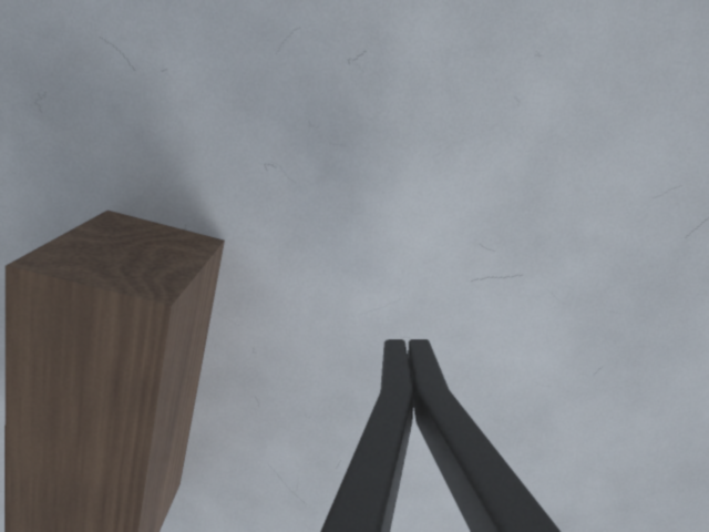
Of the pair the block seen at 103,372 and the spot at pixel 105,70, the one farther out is the spot at pixel 105,70.
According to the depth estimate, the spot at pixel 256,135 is 15.9 centimeters from the camera.
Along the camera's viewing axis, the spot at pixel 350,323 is 18.4 centimeters out.
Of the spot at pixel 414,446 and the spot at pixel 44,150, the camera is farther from the spot at pixel 414,446.
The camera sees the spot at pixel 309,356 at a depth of 19.0 centimeters.
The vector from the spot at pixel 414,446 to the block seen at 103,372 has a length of 12.9 centimeters.
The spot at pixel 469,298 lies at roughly 18.0 centimeters from the camera.
